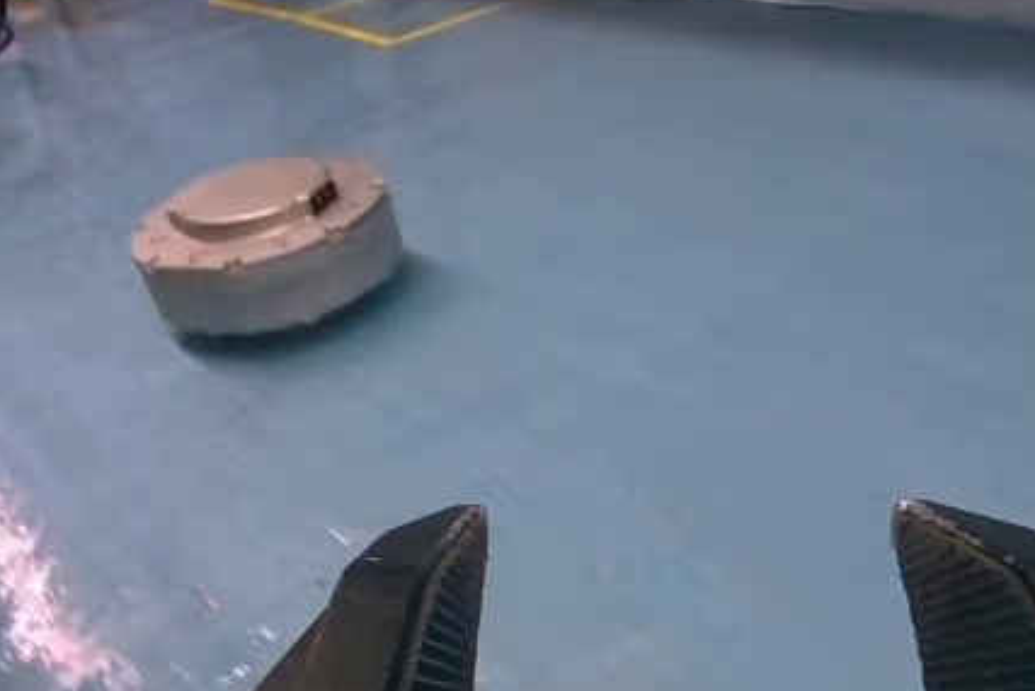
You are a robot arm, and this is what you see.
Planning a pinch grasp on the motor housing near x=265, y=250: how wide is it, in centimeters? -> Approximately 10 cm.
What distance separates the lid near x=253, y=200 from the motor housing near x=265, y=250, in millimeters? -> Approximately 31 mm.
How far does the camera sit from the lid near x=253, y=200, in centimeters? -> Approximately 38 cm.
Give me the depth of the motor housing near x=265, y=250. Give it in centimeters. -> Approximately 37 cm.
